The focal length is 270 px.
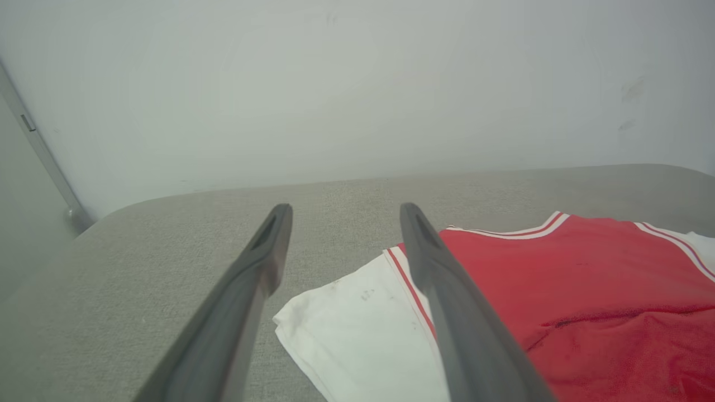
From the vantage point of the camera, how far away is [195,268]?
28.6 centimetres

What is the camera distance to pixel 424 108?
61.0cm

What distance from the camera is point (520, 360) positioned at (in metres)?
0.054

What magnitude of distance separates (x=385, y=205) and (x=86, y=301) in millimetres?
346

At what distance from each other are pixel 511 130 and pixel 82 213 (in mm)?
1098

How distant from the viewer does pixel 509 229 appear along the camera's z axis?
0.321 metres

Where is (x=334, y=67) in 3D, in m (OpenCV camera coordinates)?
(-0.044, -0.256, 0.555)

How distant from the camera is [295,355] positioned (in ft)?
0.666

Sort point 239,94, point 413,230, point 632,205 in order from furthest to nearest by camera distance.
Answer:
point 239,94
point 632,205
point 413,230

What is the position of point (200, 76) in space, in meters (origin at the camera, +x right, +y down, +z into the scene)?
(-0.317, -0.236, 0.541)

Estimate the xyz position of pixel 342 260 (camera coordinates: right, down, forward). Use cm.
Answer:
(-1.4, 7.2, 28.5)

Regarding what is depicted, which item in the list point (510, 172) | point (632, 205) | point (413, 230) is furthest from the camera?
point (510, 172)

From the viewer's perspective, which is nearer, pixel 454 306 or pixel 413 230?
pixel 454 306

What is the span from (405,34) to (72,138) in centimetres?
76.4

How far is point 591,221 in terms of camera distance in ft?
1.022

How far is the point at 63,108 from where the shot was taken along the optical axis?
54.4cm

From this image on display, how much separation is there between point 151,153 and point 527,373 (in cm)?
76.5

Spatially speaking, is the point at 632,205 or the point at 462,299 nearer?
the point at 462,299

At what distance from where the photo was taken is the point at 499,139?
2.179 ft

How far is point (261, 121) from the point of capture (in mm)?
596

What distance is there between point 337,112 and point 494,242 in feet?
1.417

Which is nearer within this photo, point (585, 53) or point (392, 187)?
point (392, 187)

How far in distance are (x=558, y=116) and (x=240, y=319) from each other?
81.1cm
